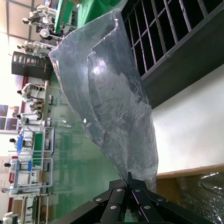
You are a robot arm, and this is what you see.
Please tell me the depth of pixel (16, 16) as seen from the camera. The depth is 6219 mm.
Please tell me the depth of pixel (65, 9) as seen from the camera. The depth is 4380 mm.
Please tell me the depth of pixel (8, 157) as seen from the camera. The depth is 6458 mm.
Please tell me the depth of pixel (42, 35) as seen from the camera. The depth is 6108 mm.
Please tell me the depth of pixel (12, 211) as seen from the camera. The depth is 5649 mm.
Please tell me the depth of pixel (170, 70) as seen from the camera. The depth is 436 mm.
